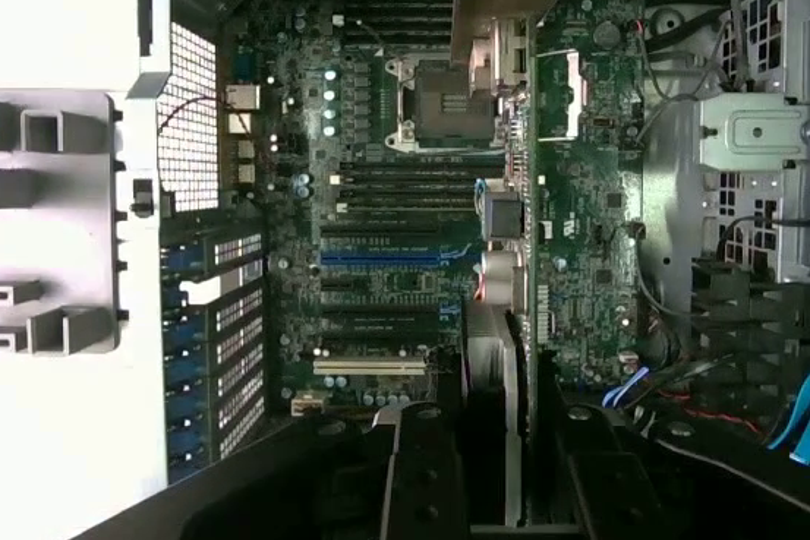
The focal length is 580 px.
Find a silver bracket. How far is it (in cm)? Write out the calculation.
Location: (749, 130)
Edge pixels: (768, 94), (768, 170)
Apparent span = 170 - 94 = 76 px
Actual span ≈ 4.8 cm
Depth = focal length * actual span / apparent span = 580 * 4.8 / 76 = 36.6 cm
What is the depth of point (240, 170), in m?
0.420
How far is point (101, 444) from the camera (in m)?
0.463
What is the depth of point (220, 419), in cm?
34.9
